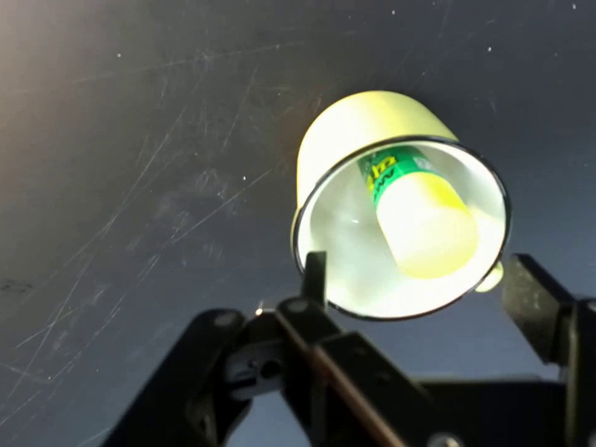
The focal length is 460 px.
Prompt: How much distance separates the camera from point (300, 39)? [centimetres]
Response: ~23.3 cm

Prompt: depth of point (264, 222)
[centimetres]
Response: ~29.1 cm

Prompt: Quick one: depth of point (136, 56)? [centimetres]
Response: ~23.6 cm

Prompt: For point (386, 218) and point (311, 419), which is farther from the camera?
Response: Point (386, 218)

